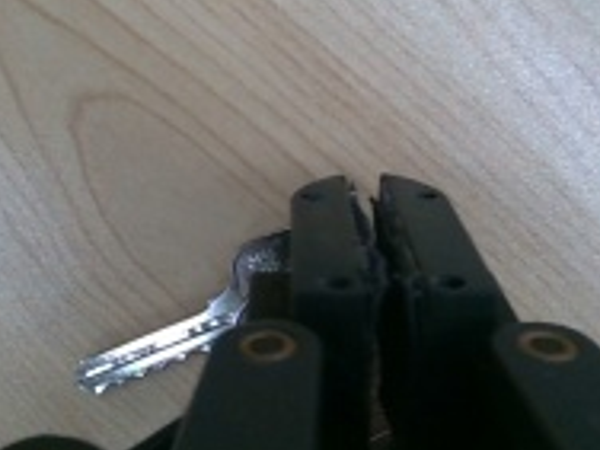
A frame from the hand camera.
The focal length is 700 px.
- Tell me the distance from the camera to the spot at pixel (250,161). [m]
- 0.120 metres
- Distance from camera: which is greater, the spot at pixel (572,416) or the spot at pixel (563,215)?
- the spot at pixel (563,215)
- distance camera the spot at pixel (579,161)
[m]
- 0.115 metres
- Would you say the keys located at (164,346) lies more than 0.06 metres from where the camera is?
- yes
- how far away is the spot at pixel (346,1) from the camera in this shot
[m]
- 0.116 metres
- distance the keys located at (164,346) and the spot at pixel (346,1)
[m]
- 0.068 metres
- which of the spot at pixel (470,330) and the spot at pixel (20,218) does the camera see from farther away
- the spot at pixel (20,218)
